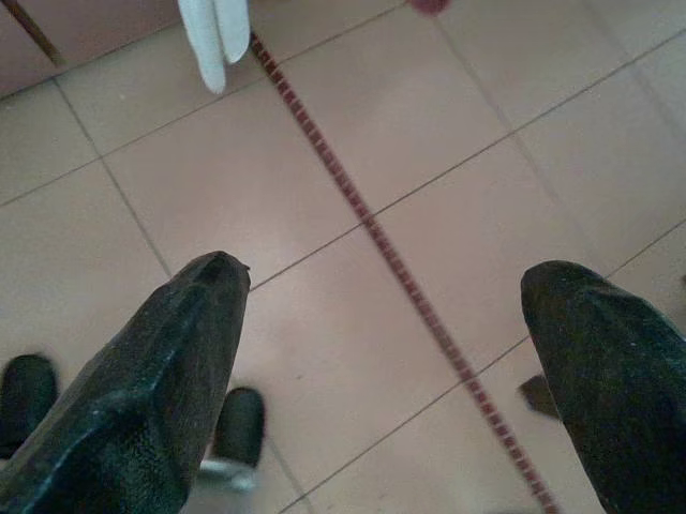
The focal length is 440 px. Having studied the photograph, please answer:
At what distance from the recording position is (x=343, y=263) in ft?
2.261

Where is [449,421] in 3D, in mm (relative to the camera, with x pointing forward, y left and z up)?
(673, -165, -265)

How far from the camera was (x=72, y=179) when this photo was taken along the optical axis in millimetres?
636

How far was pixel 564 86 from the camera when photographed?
32.73 inches

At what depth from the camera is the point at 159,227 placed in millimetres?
647

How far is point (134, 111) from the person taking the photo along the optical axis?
657 millimetres

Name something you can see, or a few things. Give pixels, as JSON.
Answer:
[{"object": "floor tiles", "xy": [450, 119]}]

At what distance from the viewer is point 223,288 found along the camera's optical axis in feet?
0.273

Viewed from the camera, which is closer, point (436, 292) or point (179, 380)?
point (179, 380)

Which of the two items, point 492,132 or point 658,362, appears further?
point 492,132

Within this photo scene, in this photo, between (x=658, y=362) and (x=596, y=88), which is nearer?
(x=658, y=362)

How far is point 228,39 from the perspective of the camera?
2.149 ft

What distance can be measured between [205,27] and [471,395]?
663mm

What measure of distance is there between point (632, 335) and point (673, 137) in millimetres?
1031

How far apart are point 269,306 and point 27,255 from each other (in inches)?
13.83

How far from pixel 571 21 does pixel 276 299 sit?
2.594 ft

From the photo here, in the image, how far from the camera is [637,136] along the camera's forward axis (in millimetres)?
847

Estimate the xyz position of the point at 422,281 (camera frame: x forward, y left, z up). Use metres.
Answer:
(0.708, -0.129, -0.048)
